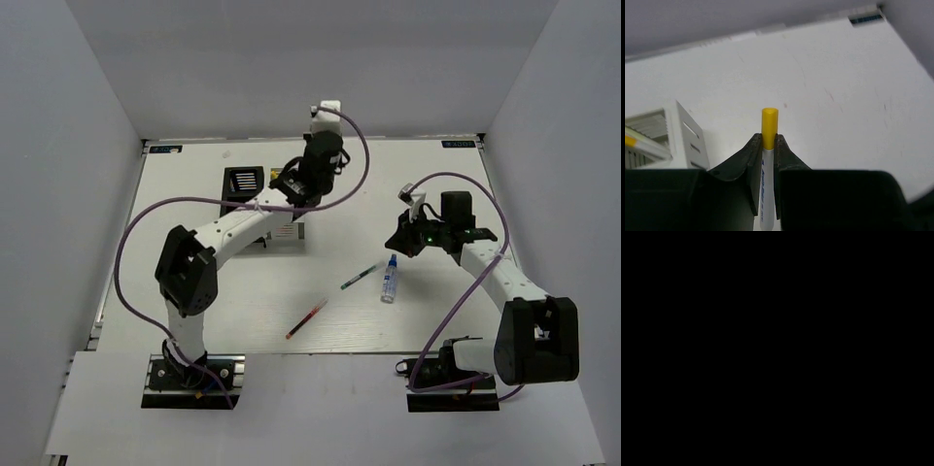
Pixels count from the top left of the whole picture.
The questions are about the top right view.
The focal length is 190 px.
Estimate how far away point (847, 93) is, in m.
0.449
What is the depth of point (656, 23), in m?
0.421
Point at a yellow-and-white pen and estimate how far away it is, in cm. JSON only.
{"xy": [642, 145], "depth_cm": 26.3}
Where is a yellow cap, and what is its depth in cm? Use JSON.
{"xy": [769, 123], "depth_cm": 13.7}
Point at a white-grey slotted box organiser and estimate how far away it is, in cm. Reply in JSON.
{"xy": [685, 139], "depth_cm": 26.7}
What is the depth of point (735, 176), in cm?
6.8
